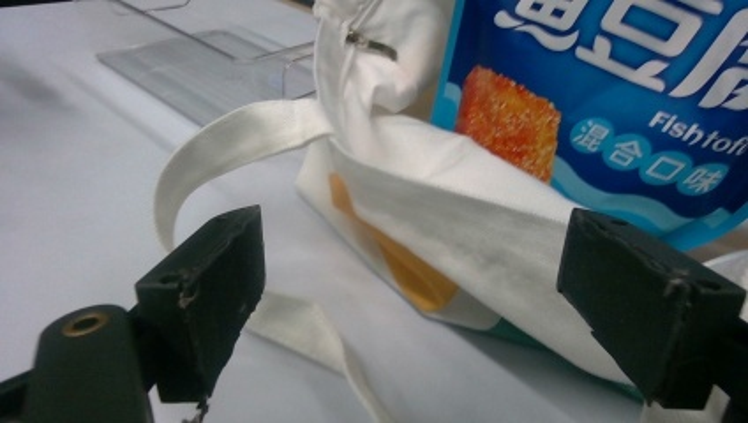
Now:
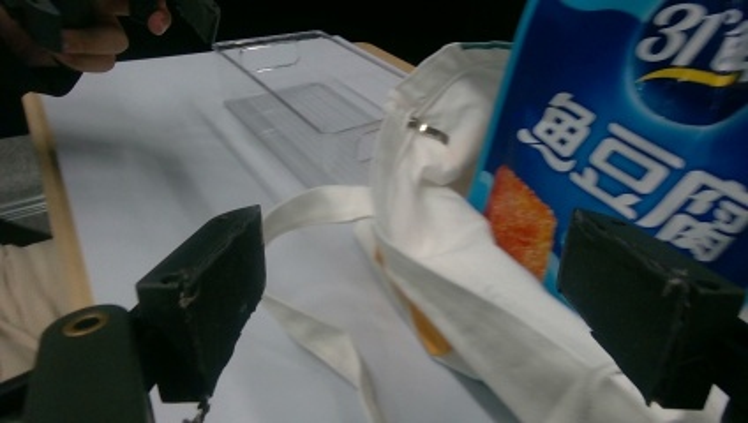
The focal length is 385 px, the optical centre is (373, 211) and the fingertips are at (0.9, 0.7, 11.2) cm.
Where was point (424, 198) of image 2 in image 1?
[379, 127]
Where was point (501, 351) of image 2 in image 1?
[543, 280]
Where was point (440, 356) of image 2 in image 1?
[435, 312]
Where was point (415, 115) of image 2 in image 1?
[354, 26]
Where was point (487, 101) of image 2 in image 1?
[437, 6]
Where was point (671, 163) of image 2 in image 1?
[708, 9]
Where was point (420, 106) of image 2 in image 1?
[359, 14]
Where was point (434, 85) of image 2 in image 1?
out of view
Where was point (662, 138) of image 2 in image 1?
out of view
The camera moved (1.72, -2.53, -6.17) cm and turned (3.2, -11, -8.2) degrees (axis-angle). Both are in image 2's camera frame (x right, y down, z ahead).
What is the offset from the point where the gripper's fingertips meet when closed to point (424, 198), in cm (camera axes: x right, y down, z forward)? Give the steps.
Match in image 1: (379, 127)
Lens distortion: small
Without the rotation = (379, 127) rotated by (-3.2, 11, 8.2) degrees = (464, 155)
Parallax in y = 155 - 198 = -43 px
Pixels from centre = 155 - 211 = -56 px
Depth = (focal length * move down - pixels from centre * move ahead) / parallax = (385 * (-2.53) - (-56) * (-6.17)) / (-43) = (-974.05 - 345.52) / (-43) = -1319.57 / (-43) = 30.7 cm
Right of the camera = (x - centre x) * depth / focal length = (424 - 373) * 30.7 / 385 = 4.1 cm
Down from the camera = (y - centre y) * depth / focal length = (198 - 211) * 30.7 / 385 = -1.0 cm
From the fingertips = (right, down, depth) - fingertips = (4.1, -1.0, 30.7) - (0.9, 0.7, 11.2) = (3.2, -1.7, 19.5) cm
Would closing now pinch that exact spot? no
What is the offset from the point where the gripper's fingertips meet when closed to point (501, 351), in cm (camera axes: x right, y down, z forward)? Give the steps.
Match in image 1: (543, 280)
Lens distortion: small
Without the rotation = (543, 280) rotated by (-3.2, 11, 8.2) degrees = (629, 344)
Parallax in x = 629 - 501 = 128 px
Pixels from centre = 629 - 373 = 256 px
Depth = (focal length * move right - pixels from centre * move ahead) / parallax = (385 * 1.72 - 256 * (-6.17)) / 128 = (662.2 - (-1579.52)) / 128 = 2241.72 / 128 = 17.5 cm
Right of the camera = (x - centre x) * depth / focal length = (501 - 373) * 17.5 / 385 = 5.8 cm
Down from the camera = (y - centre y) * depth / focal length = (351 - 211) * 17.5 / 385 = 6.4 cm
From the fingertips = (right, down, depth) - fingertips = (5.8, 6.4, 17.5) - (0.9, 0.7, 11.2) = (4.9, 5.7, 6.3) cm
Would closing now pinch that exact spot? no
